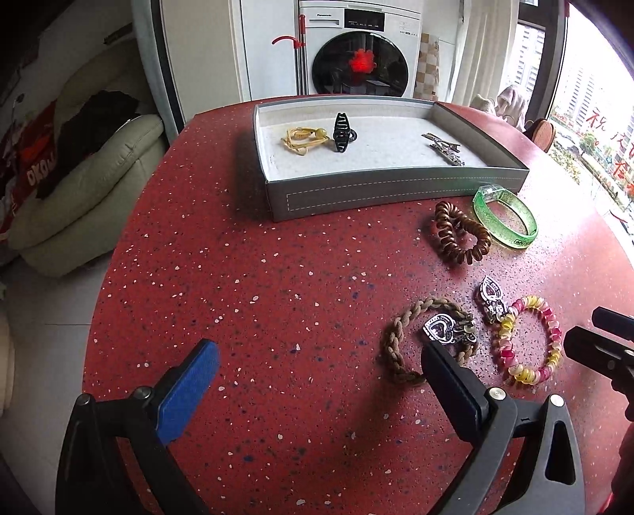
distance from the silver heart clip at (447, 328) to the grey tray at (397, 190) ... 11.1 centimeters
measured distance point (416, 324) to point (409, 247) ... 5.9 centimeters
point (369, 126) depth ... 28.2 centimeters
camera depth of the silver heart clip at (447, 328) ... 12.4 centimeters
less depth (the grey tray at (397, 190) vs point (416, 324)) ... point (416, 324)
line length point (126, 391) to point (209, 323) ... 7.8 centimeters
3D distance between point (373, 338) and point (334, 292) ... 3.6 centimeters
